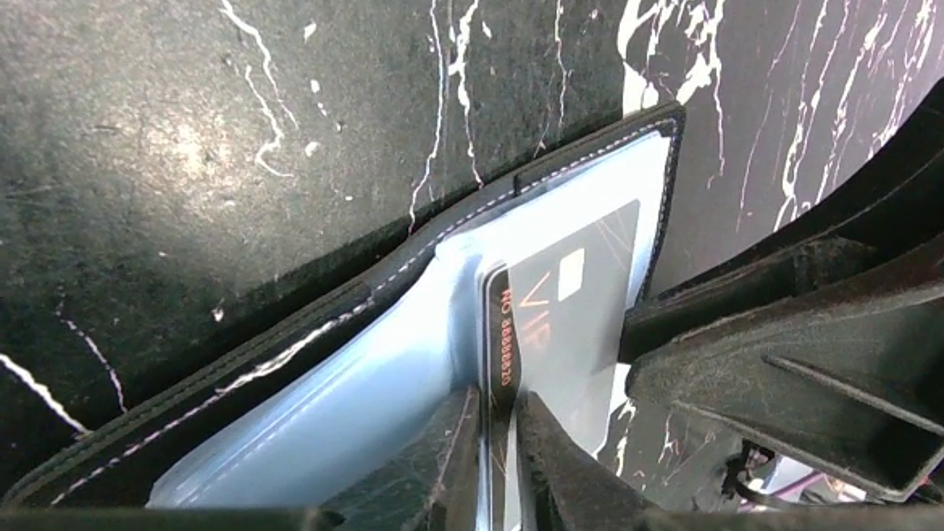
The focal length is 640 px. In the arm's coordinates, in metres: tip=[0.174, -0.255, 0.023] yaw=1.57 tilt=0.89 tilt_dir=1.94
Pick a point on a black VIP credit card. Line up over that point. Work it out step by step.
Black VIP credit card: at (554, 305)
Going straight down, the gripper lands at: (497, 406)
Offset right in the image ≈ 0.016 m
Offset up in the image ≈ 0.022 m
Image right, in the arm's axes = (cos(yaw), sin(yaw)) = (cos(1.57), sin(1.57)) = (0.001, 1.000)
Image up, in the arm's axes = (-sin(yaw), cos(yaw)) = (-1.000, 0.001)
Move = offset right × image right + offset up × image up = 0.016 × (0.001, 1.000) + 0.022 × (-1.000, 0.001) = (-0.022, 0.016) m
Goal = tip + move = (0.174, -0.255) + (-0.022, 0.016) = (0.152, -0.239) m
Distance to move = √((-0.022)² + 0.016²) = 0.027 m
Lined up before the move (within 0.02 m)? 0.027 ≥ 0.02, so no
